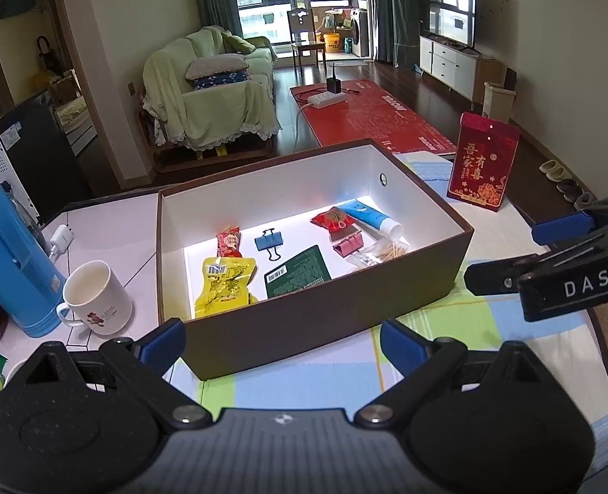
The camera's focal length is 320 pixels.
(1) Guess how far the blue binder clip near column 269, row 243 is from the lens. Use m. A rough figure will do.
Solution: 0.48m
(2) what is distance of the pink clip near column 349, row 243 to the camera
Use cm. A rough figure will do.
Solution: 46cm
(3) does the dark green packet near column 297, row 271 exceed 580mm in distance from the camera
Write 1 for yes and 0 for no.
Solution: 0
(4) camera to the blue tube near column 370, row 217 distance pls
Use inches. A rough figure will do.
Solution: 19in
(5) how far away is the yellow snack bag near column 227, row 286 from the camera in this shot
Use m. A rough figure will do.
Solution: 0.42m
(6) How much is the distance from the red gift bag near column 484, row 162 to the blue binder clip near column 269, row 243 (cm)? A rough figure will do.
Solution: 39cm
